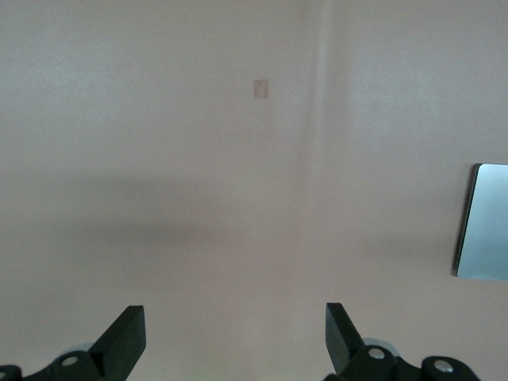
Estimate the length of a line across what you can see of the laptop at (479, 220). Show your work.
True span ~ 21.5 cm
Edge pixels: (479, 163), (479, 279)
Apparent span = 279 - 163 = 116 px
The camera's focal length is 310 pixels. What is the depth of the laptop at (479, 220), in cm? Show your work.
Distance from the camera = focal length * true span / apparent span = 310 * 21.5 / 116 = 57.5 cm
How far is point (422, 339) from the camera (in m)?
0.59
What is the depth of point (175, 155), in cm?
52.5
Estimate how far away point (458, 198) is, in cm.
53.6
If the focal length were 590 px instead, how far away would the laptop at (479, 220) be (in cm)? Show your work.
Distance from the camera = focal length * true span / apparent span = 590 * 21.5 / 116 = 109.4 cm
